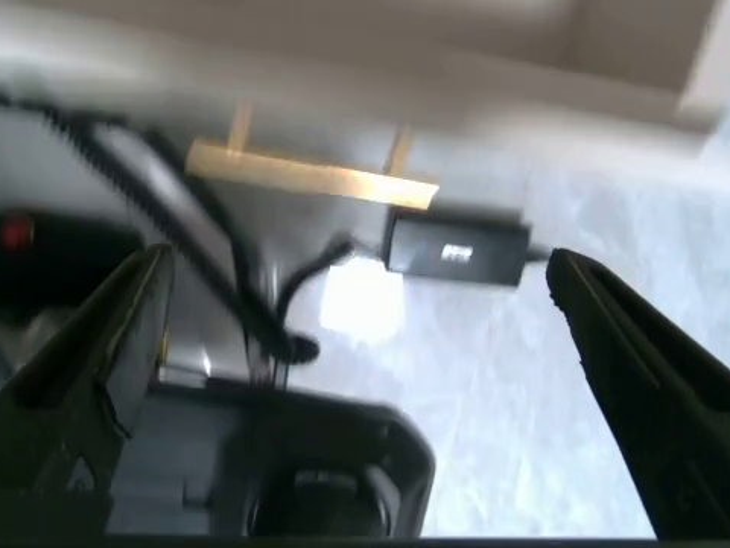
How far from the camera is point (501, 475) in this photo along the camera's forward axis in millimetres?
965

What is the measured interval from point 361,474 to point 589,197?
2.159 ft

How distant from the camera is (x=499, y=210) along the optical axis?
796 millimetres

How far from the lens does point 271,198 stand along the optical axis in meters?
0.759

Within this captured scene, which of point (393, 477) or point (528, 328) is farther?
point (528, 328)

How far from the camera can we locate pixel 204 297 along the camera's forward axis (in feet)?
1.657

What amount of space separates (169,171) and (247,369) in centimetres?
22.5

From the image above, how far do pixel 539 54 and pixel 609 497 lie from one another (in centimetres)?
93.1

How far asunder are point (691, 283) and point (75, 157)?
0.930m

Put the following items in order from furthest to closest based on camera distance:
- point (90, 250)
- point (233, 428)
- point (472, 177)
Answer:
point (472, 177)
point (90, 250)
point (233, 428)

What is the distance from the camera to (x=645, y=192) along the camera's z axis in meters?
0.810

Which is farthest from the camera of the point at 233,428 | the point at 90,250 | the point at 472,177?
the point at 472,177

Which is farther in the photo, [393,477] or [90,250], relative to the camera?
[90,250]

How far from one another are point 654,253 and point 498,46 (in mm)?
616

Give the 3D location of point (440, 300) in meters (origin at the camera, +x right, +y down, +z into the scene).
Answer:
(0.122, 0.044, 0.829)

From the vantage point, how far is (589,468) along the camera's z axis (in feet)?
3.173

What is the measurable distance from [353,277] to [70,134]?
0.472 meters

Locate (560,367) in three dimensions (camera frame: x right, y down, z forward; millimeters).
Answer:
(337, 163, 887)

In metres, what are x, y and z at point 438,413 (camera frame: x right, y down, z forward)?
(0.130, 0.251, 0.904)

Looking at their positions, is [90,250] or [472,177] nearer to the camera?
[90,250]

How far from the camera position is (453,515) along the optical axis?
99.9cm

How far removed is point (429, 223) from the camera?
0.773m

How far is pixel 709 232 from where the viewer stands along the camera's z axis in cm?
83.8
